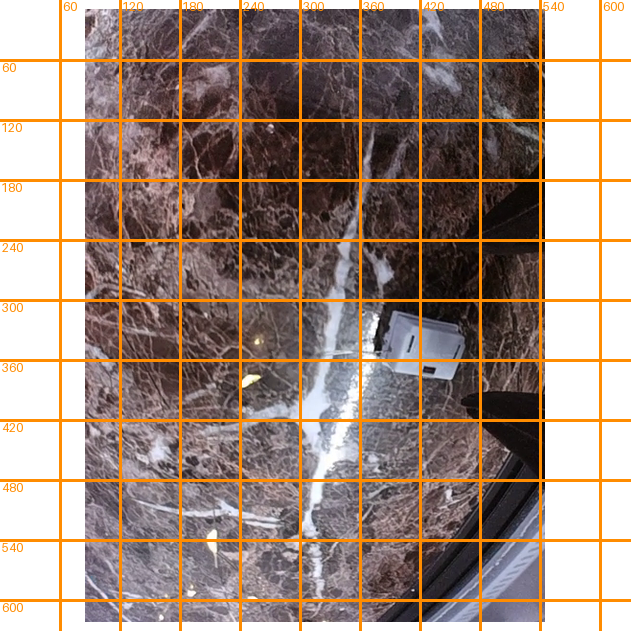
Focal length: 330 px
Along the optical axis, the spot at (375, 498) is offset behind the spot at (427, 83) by 5 cm.
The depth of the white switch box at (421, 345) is 10 cm.
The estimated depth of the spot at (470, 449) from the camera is 14 cm.
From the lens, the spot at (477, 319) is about 12 cm away.
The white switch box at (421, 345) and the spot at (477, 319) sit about 3 cm from each other.
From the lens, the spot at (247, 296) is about 11 cm away.
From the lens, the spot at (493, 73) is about 9 cm away.
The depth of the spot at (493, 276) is 11 cm.
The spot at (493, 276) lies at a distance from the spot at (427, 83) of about 8 cm.
